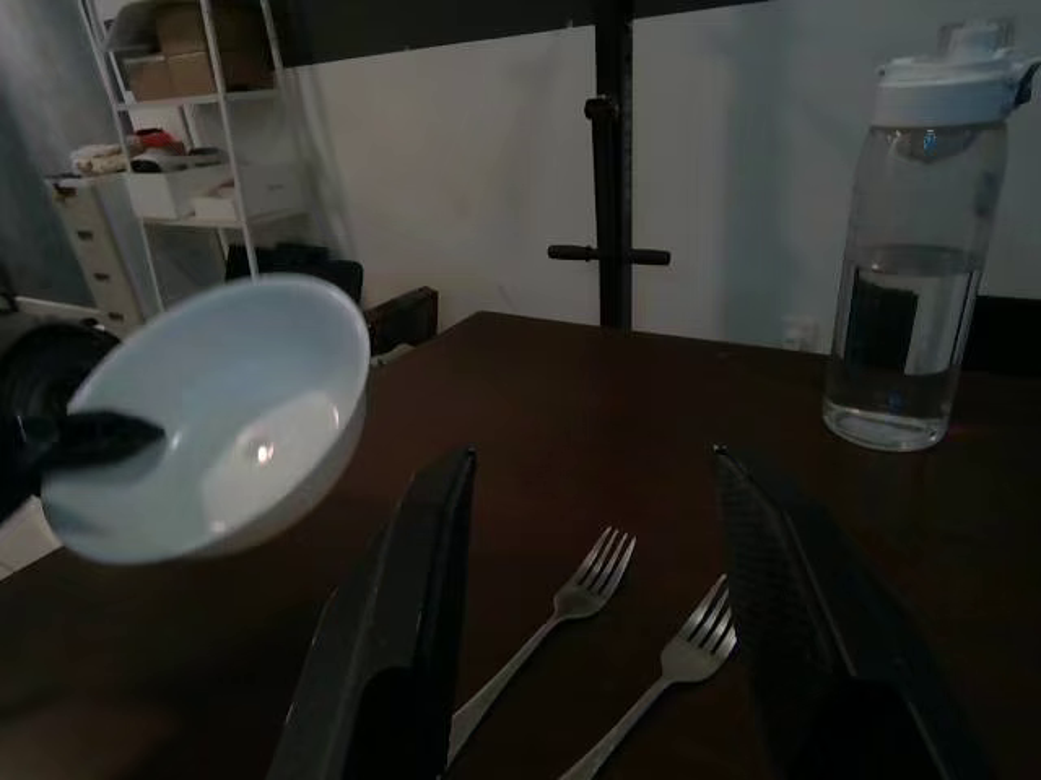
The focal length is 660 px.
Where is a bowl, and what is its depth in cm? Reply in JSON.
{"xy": [230, 415], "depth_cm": 33.5}
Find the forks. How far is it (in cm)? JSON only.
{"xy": [553, 618], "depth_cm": 29.0}
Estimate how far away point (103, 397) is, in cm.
31.6
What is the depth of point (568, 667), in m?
0.266
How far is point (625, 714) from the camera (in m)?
0.243
